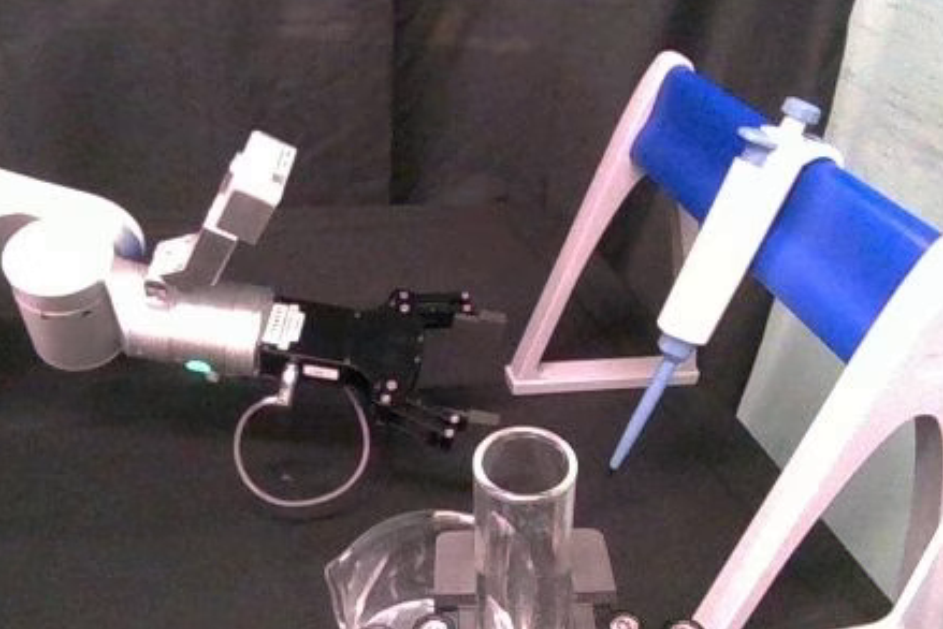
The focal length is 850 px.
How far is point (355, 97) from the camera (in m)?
0.893
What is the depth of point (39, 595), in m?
0.476
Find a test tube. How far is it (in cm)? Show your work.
Position in the image: (523, 466)
Opposite edges: (477, 578), (570, 578)
Span in the image = 570 - 477 = 93 px
Real span ≈ 1.5 cm
Depth = focal length × real span / span in the image = 850 × 1.5 / 93 = 13.7 cm
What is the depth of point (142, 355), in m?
0.510
